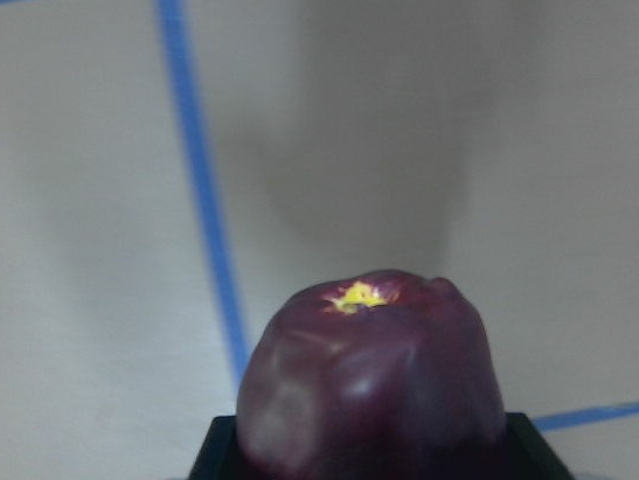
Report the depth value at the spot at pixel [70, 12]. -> Seen from the camera, the spot at pixel [70, 12] lies at a depth of 0.200 meters.
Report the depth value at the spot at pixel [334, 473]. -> Seen from the camera, the spot at pixel [334, 473] lies at a depth of 0.118 meters.
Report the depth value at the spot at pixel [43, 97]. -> Seen from the camera, the spot at pixel [43, 97] lies at a depth of 0.209 meters.
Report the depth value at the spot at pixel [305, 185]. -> Seen from the camera, the spot at pixel [305, 185] lies at a depth of 0.229 meters.
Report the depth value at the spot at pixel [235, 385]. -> Seen from the camera, the spot at pixel [235, 385] lies at a depth of 0.258 meters.
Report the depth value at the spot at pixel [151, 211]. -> Seen from the camera, the spot at pixel [151, 211] lies at a depth of 0.227 meters.
